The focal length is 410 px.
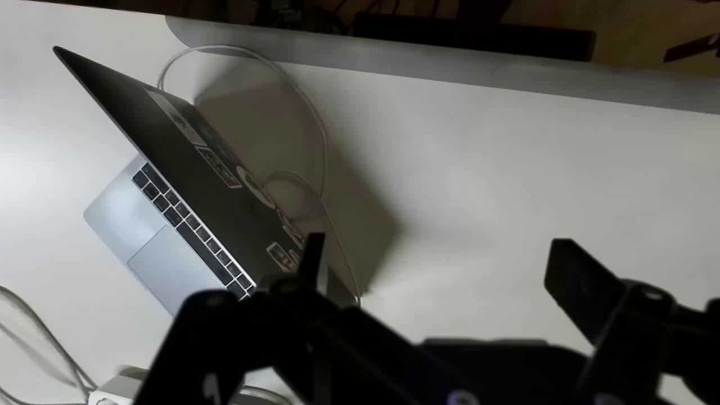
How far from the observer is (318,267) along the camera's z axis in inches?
5.02

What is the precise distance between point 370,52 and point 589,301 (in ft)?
1.19

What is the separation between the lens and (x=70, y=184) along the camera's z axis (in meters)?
0.53

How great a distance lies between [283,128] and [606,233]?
36.5 cm

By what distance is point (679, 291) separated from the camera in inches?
16.93

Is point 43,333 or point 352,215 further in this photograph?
point 43,333

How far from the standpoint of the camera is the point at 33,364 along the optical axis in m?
0.60

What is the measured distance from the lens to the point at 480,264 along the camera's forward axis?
46.0cm

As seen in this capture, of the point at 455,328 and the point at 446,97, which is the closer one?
the point at 446,97

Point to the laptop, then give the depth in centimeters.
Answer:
(208, 185), 33.0 centimeters

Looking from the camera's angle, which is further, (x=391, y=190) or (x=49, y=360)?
(x=49, y=360)

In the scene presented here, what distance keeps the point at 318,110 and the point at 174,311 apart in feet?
1.04

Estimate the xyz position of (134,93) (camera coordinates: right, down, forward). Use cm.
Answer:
(-18.5, -9.0, 33.5)

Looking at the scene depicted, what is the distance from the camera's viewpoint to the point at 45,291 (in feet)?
1.88

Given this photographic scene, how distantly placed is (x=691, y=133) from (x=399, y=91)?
0.936 ft

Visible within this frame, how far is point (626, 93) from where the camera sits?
0.40m

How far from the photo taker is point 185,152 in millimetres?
342

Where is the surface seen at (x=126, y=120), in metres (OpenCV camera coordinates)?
(-0.164, -0.058, 0.287)
